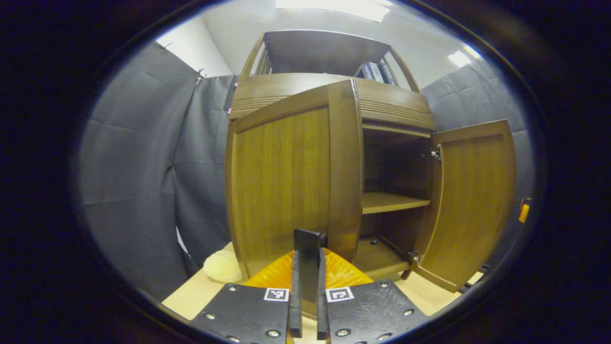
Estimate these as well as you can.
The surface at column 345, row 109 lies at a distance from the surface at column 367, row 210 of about 0.304 m.
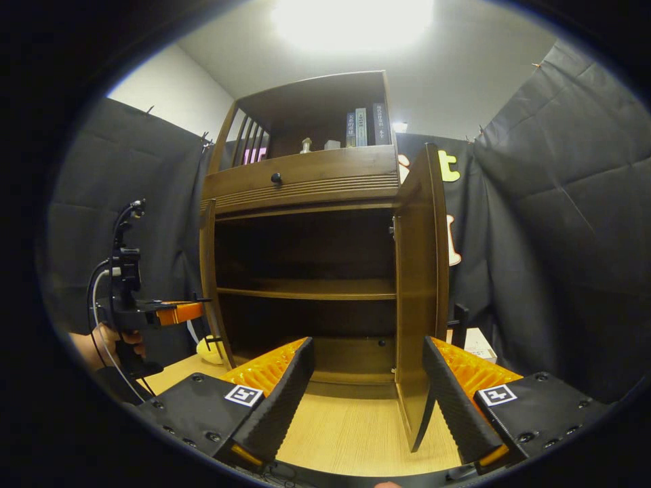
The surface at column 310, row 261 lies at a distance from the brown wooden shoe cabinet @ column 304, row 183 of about 0.434 m.
